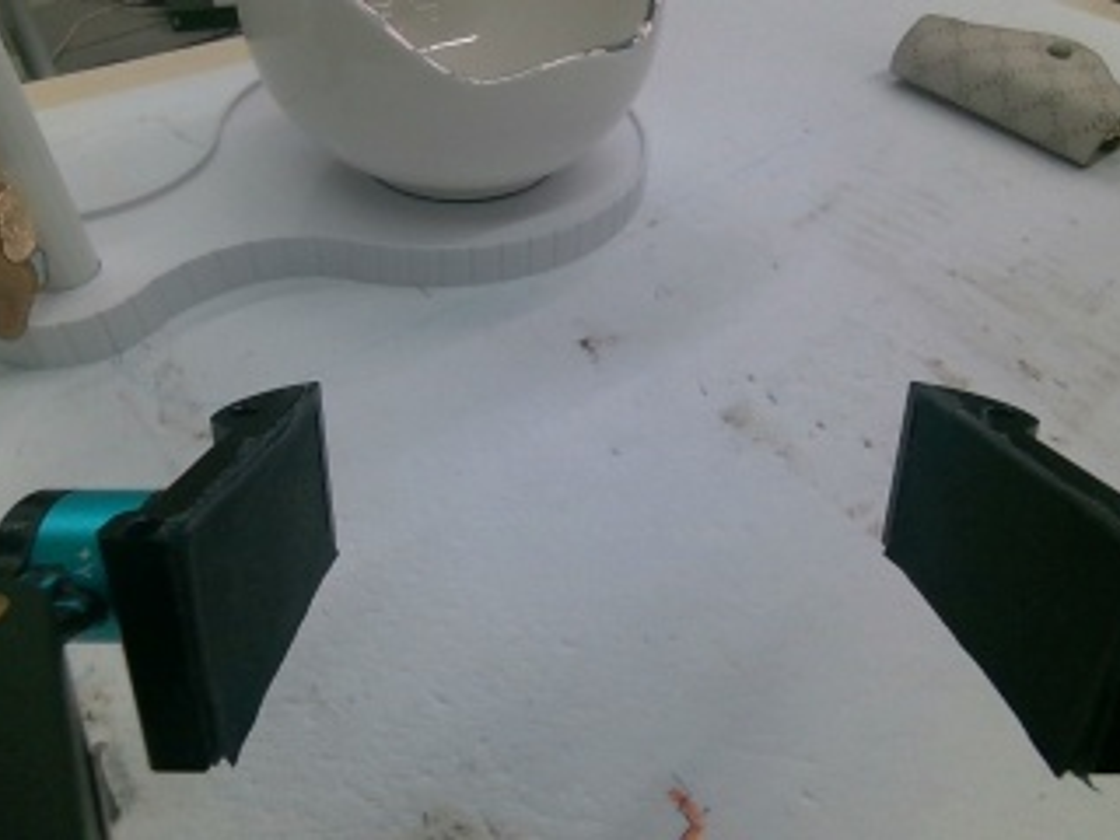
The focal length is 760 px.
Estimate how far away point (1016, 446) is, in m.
0.085
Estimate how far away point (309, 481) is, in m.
0.099
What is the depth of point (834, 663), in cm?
17.3
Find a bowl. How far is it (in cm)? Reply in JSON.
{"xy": [456, 96], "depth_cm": 21.1}
